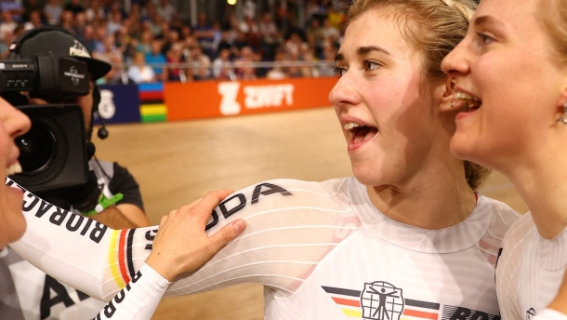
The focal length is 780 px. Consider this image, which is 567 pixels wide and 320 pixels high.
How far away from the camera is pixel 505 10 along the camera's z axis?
1498 millimetres

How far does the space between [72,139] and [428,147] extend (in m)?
1.05

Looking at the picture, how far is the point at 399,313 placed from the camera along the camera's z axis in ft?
5.95

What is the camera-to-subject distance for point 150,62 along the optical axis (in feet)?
44.7

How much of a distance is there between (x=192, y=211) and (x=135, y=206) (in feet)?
4.43

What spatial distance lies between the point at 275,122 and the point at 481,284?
11980 millimetres

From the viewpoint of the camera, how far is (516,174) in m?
1.51

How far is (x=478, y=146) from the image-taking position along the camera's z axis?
4.94 feet

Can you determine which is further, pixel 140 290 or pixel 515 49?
pixel 140 290

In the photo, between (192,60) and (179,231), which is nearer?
(179,231)

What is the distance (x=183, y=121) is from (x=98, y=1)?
3.87 meters

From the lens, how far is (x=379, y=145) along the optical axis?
1921mm

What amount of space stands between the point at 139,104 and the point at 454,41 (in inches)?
434

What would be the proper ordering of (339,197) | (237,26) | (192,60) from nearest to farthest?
(339,197) < (192,60) < (237,26)

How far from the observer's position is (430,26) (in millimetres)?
1931

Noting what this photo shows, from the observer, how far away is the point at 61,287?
8.34 feet

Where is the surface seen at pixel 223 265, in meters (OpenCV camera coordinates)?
(-0.14, 0.26, 1.88)

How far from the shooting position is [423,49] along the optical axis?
1.92 metres

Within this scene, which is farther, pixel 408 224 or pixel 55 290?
pixel 55 290

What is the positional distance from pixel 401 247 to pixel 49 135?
3.58 feet

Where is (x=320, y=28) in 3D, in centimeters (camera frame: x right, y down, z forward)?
(92, -327, 1971)

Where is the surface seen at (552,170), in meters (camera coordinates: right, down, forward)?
(0.50, 0.02, 1.45)

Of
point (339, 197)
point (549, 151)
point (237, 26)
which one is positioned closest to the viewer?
point (549, 151)
